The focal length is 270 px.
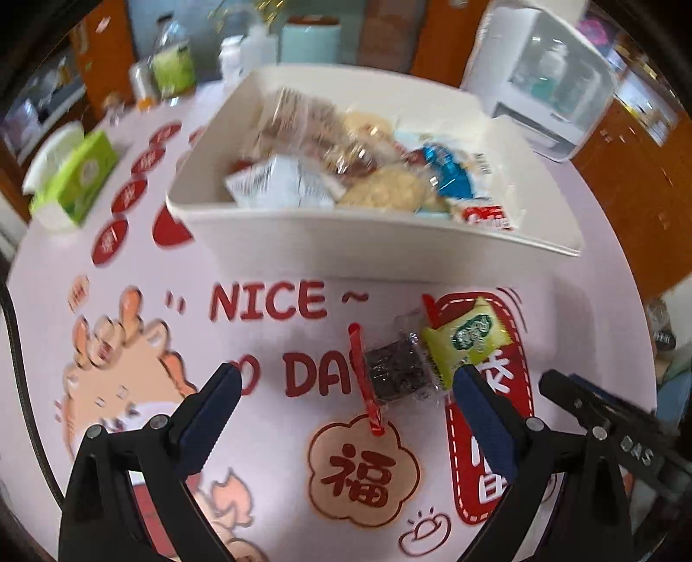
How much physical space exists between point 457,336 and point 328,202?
13.4 cm

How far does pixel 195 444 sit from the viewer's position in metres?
0.066

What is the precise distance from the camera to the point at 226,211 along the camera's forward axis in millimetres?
125

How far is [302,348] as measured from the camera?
18.7cm

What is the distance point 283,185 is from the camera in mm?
157

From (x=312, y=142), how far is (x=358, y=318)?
0.556 ft

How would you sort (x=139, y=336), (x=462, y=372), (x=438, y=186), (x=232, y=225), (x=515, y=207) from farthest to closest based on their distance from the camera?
(x=515, y=207) > (x=438, y=186) > (x=139, y=336) > (x=232, y=225) > (x=462, y=372)

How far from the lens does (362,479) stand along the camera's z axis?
152mm

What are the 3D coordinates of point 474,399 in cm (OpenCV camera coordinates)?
(5.1, 4.2, 8.9)

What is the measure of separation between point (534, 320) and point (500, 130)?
236 mm

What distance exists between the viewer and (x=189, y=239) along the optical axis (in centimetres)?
21.3

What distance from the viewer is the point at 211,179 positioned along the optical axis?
0.573 ft

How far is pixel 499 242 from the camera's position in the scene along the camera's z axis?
0.148m

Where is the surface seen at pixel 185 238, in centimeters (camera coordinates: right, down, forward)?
(-14.7, -5.0, 21.2)

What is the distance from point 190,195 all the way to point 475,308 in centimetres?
22.7

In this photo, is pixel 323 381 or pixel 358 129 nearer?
pixel 323 381

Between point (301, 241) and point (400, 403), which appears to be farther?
point (400, 403)

